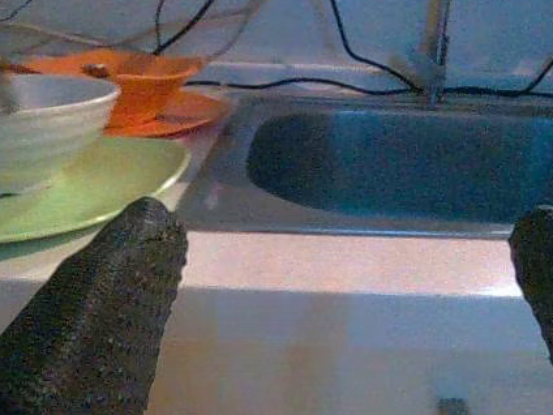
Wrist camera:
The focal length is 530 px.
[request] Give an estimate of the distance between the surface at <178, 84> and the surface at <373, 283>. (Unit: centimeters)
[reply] 32.9cm.
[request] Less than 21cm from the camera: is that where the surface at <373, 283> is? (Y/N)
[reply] N.
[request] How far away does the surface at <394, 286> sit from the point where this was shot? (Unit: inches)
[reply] 10.6in.
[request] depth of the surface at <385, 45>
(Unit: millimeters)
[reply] 703mm.
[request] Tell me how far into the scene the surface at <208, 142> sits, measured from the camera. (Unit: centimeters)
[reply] 49.8cm.
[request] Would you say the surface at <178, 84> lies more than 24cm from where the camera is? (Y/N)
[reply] Y.
